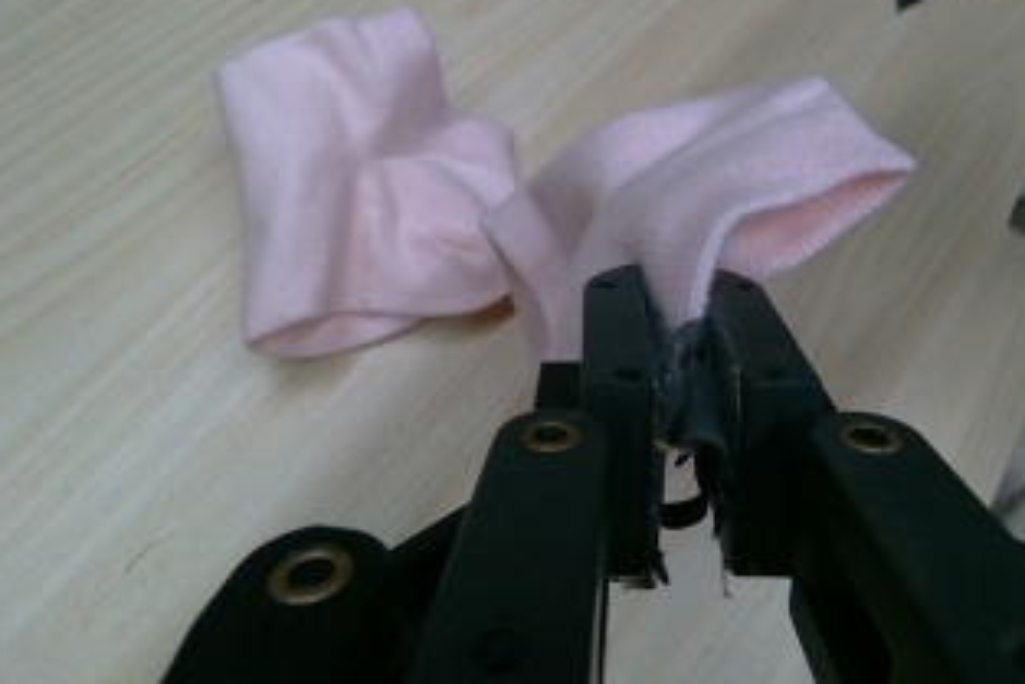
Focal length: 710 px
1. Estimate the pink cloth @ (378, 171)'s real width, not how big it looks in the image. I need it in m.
0.08m
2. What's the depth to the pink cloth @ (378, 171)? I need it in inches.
8in
